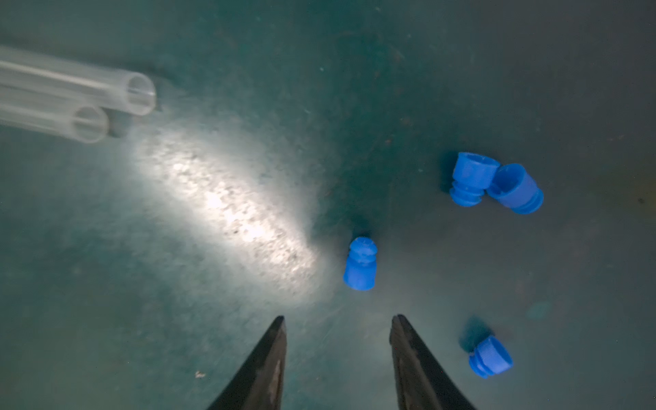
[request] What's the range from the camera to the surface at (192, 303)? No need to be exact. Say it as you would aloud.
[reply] One hundred thirty-four millimetres.
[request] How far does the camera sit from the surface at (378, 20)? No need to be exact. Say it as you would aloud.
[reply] Ninety-three millimetres.
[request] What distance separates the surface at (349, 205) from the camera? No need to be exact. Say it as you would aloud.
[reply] One hundred sixteen millimetres.
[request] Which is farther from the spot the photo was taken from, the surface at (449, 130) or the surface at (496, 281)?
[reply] The surface at (496, 281).
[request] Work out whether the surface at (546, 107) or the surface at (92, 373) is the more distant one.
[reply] The surface at (92, 373).
